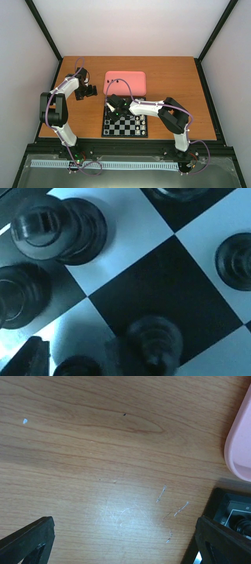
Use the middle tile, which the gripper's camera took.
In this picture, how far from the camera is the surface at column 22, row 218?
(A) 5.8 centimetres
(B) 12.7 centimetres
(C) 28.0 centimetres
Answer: A
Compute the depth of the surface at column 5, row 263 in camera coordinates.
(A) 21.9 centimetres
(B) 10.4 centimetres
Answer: B
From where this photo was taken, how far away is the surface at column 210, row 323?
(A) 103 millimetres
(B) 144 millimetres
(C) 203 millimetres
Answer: A
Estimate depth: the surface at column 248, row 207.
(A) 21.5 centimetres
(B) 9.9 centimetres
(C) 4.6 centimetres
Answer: B
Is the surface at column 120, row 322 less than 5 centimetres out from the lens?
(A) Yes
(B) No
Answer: B
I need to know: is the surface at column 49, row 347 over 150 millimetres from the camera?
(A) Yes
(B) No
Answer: B
